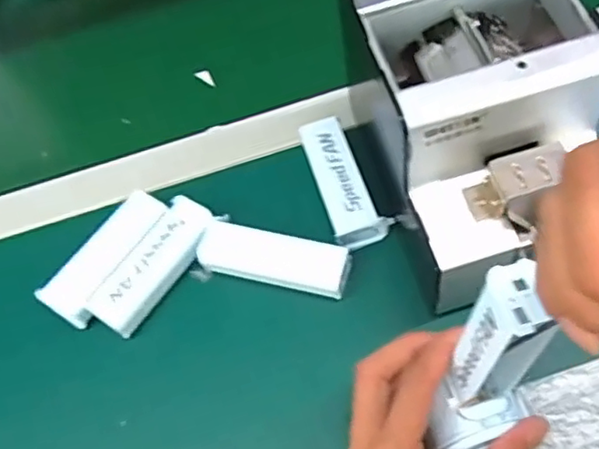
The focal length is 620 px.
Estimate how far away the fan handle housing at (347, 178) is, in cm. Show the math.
Edge pixels: (321, 119), (371, 244)
Real span: about 9.9 cm
Span in the image = sqrt((371 - 321)^2 + (244 - 119)^2) = 135 px
Depth = focal length * real span / span in the image = 620 * 9.9 / 135 = 45.5 cm
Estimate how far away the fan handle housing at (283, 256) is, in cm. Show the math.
Edge pixels: (199, 240), (347, 273)
Real span: about 10.4 cm
Span in the image = sqrt((347 - 199)^2 + (273 - 240)^2) = 152 px
Depth = focal length * real span / span in the image = 620 * 10.4 / 152 = 42.4 cm
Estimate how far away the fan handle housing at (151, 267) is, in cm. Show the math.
Edge pixels: (205, 207), (106, 326)
Real span: about 10.9 cm
Span in the image = sqrt((205 - 106)^2 + (326 - 207)^2) = 155 px
Depth = focal length * real span / span in the image = 620 * 10.9 / 155 = 43.6 cm
